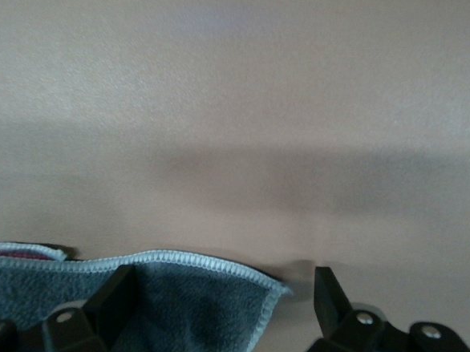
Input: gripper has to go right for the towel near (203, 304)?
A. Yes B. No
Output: B. No
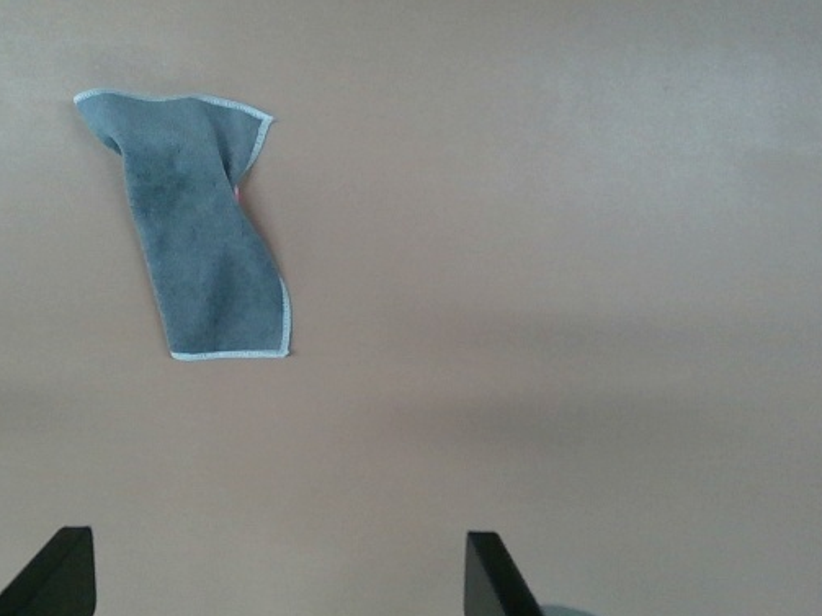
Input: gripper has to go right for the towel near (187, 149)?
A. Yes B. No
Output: B. No
